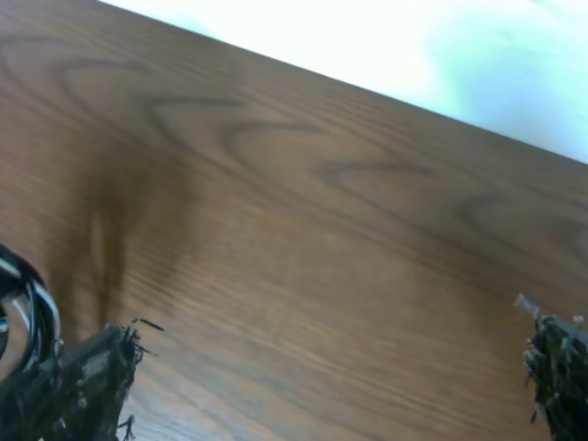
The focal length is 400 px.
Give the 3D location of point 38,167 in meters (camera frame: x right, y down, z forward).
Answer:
(-0.247, -0.052, 0.401)

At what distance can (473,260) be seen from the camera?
1.129 feet

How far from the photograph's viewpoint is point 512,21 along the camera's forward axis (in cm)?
28.0

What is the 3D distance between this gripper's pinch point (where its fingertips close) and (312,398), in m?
0.244

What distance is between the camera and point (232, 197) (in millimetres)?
378

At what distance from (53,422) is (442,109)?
0.403m

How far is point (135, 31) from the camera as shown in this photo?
0.456 metres

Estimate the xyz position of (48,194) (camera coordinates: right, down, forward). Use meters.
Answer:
(-0.231, -0.025, 0.390)

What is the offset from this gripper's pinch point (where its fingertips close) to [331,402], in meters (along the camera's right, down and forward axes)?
(0.023, 0.109, 0.217)

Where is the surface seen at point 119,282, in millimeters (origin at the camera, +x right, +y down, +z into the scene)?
(-151, 54, 356)

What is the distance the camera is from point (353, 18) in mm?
342

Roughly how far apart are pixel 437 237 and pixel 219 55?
300mm

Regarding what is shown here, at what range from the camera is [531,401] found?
11.90 inches

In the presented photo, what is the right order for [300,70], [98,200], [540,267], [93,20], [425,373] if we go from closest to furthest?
[425,373] → [540,267] → [98,200] → [300,70] → [93,20]

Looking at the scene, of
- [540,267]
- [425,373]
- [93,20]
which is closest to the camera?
[425,373]

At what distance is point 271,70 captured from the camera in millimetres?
428

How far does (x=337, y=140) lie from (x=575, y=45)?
0.208 m

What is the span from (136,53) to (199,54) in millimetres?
69

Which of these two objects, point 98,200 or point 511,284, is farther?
point 98,200

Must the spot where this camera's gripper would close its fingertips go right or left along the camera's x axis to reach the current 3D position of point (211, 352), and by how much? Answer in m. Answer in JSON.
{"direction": "left", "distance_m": 0.074}

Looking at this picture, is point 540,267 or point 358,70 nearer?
point 540,267

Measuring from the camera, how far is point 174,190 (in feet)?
1.259

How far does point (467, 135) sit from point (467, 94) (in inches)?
1.73

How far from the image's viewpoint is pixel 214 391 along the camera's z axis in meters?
0.320

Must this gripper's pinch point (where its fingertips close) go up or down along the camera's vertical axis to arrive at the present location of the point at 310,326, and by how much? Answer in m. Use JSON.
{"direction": "down", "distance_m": 0.054}

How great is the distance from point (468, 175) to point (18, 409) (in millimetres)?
380

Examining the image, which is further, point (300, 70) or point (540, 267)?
point (300, 70)
